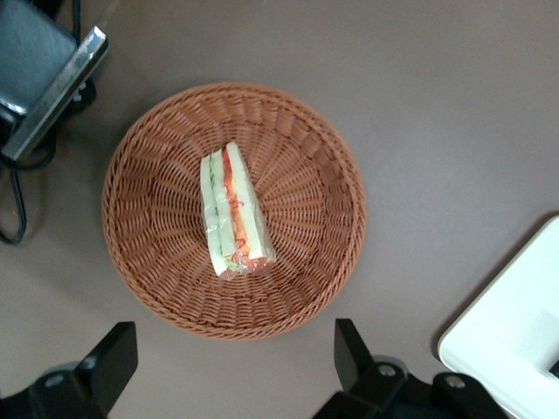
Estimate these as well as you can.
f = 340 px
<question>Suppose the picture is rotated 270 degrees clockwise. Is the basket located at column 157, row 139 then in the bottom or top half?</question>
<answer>bottom</answer>
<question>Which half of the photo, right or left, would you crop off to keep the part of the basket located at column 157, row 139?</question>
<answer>right</answer>
